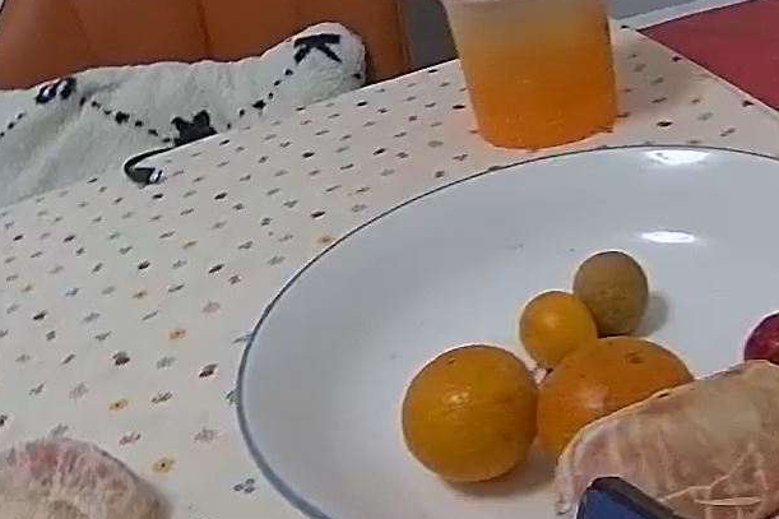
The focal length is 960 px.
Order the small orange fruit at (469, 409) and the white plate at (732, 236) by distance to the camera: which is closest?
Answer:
I'd say the small orange fruit.
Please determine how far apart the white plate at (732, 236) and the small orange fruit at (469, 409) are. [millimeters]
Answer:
That's roughly 125 millimeters.
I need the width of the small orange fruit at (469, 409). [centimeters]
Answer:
Close to 3.5 centimeters.
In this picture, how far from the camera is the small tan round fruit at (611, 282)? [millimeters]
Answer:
That's 281 millimeters.
